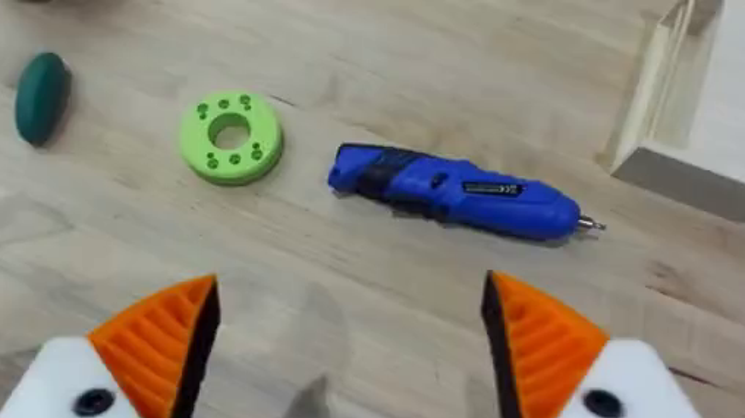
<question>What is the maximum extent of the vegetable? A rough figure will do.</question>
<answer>Around 88 millimeters.</answer>
